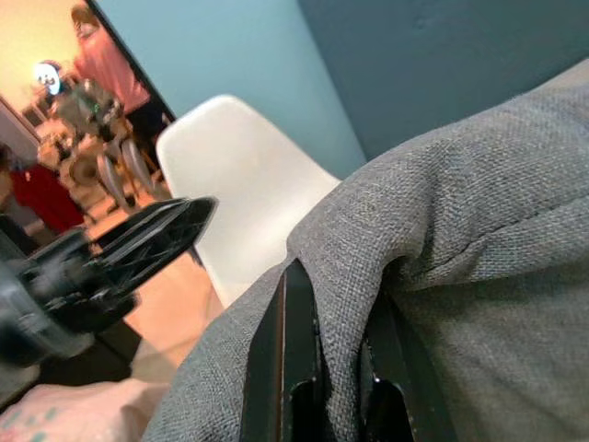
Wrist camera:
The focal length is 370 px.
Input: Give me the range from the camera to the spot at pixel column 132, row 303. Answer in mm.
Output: 208 millimetres.
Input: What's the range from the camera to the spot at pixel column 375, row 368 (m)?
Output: 0.066 metres.
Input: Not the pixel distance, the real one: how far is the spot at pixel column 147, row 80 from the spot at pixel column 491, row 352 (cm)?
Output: 100.0 centimetres.
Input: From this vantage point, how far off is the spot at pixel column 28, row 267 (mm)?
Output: 183 millimetres.
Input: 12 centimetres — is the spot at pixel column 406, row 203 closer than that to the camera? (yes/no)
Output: Yes.
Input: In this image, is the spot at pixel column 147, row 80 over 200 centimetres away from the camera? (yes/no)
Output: No.
